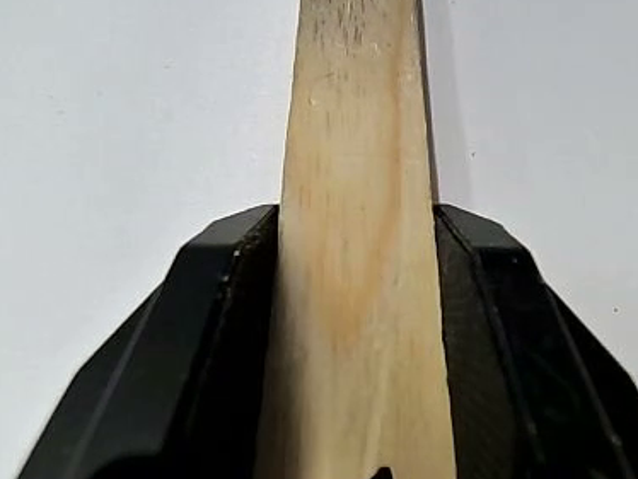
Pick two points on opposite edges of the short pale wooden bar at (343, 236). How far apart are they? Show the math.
Actual span ≈ 2.8 cm
Edge pixels: (279, 240), (434, 231)
Apparent span = √((434 − 279)² + (240 − 231)²) = 155 px
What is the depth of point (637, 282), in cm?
10.0
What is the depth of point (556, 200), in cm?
10.9
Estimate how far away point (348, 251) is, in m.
0.09
